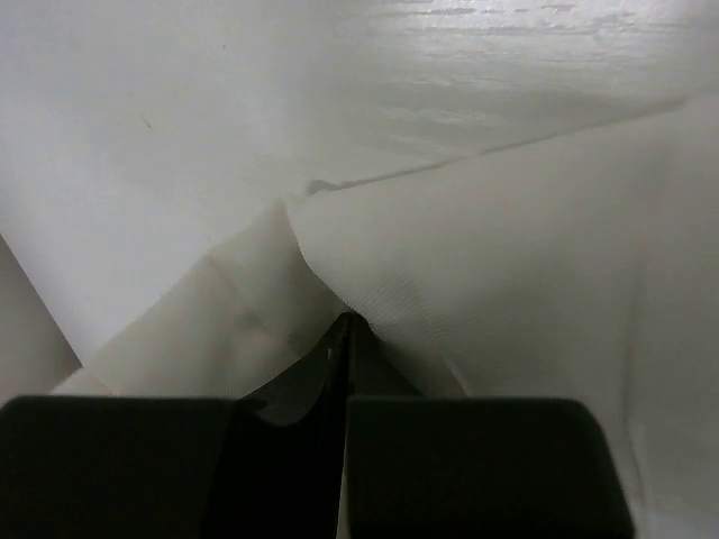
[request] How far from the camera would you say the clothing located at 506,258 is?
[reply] Around 9.6 cm.
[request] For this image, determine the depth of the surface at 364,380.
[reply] Around 8.9 cm.
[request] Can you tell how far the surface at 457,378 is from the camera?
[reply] Around 12.1 cm.
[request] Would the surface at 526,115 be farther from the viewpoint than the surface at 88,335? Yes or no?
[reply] No.
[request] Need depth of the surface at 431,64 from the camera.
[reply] Around 9.3 cm.
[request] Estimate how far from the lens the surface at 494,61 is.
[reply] Around 8.5 cm.
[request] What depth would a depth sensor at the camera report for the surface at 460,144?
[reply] Around 9.8 cm.
